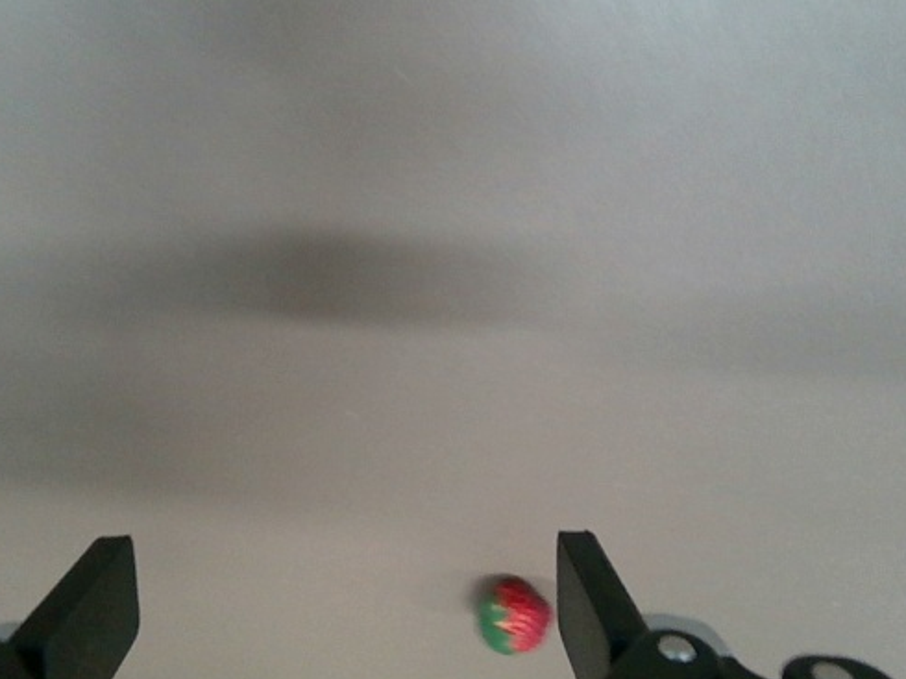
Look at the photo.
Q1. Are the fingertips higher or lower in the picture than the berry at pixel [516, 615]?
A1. Higher

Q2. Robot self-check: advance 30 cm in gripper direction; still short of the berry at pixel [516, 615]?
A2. No

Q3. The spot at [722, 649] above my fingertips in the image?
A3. No

